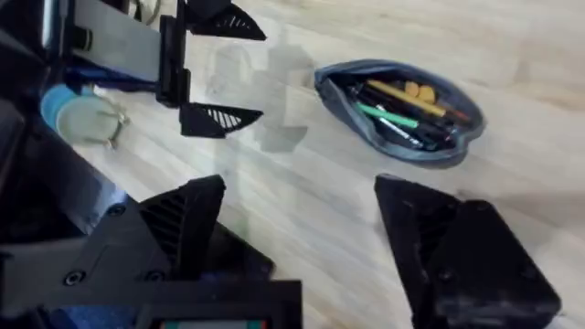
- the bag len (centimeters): 22.5
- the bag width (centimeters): 11.6
